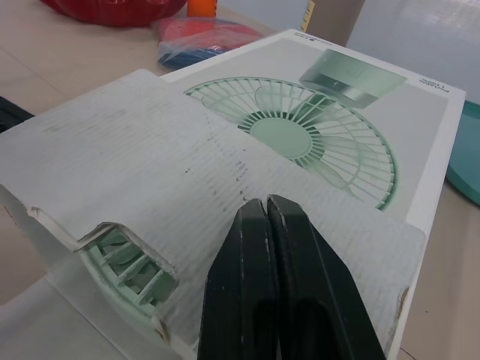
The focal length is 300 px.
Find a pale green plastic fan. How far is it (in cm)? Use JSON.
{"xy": [319, 133], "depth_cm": 14.4}
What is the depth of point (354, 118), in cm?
15.7
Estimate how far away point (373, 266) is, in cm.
9.3
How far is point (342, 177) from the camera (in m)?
0.123
